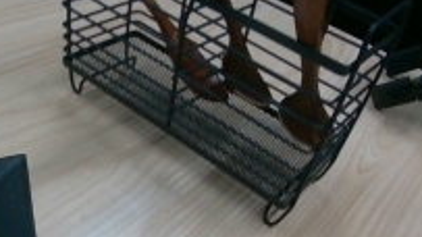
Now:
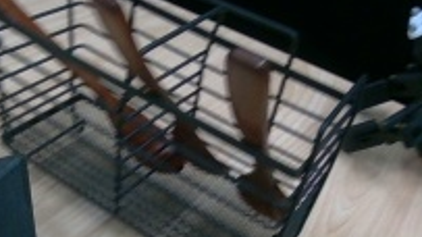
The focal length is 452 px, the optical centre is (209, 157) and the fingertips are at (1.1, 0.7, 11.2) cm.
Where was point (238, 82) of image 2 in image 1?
out of view
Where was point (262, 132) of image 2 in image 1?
[317, 33]
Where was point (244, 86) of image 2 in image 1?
out of view
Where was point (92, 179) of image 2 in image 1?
[147, 100]
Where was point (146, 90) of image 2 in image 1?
out of view
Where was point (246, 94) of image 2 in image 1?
out of view
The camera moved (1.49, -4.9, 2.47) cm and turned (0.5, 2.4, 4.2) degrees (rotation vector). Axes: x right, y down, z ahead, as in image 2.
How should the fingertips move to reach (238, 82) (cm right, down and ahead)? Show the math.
Same point in image 1: out of view, so can't triangulate
Estimated depth ≈ 15.4 cm
Right of the camera = (x - centre x) * depth / focal length = (238 - 209) * 15.4 / 452 = 1.0 cm
Down from the camera = (y - centre y) * depth / focal length = (82 - 157) * 15.4 / 452 = -2.6 cm
From the fingertips = (right, down, depth) - fingertips = (1.0, -2.6, 15.4) - (1.1, 0.7, 11.2) = (-0.1, -3.3, 4.2) cm
Between the fingers? no
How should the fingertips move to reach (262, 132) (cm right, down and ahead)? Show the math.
Same point in image 1: (317, 33)
Lens distortion: small
Corrected for the turn = (317, 33) rotated by (-0.5, -2.4, -4.2) degrees = (288, 31)
Parallax in y = 31 - 132 = -101 px
Pixels from centre = 31 - 157 = -126 px
Depth = (focal length * move down - pixels from centre * move ahead) / parallax = (452 * (-4.9) - (-126) * 2.47) / (-101) = (-2214.8 - (-311.22)) / (-101) = -1903.58 / (-101) = 18.8 cm
Right of the camera = (x - centre x) * depth / focal length = (262 - 209) * 18.8 / 452 = 2.2 cm
Down from the camera = (y - centre y) * depth / focal length = (132 - 157) * 18.8 / 452 = -1.0 cm
From the fingertips = (right, down, depth) - fingertips = (2.2, -1.0, 18.8) - (1.1, 0.7, 11.2) = (1.1, -1.7, 7.6) cm
Between the fingers? no
